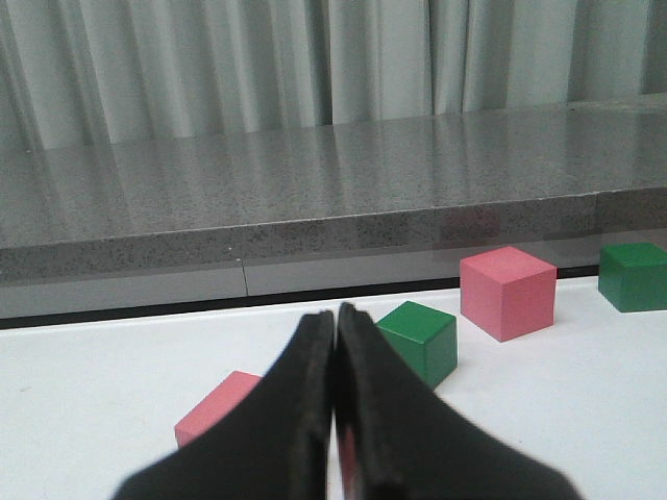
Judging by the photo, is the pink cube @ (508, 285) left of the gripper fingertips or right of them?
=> Right.
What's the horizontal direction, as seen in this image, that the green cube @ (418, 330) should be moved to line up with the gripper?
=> Left.
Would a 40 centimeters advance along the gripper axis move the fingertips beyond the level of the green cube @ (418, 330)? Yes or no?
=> Yes.
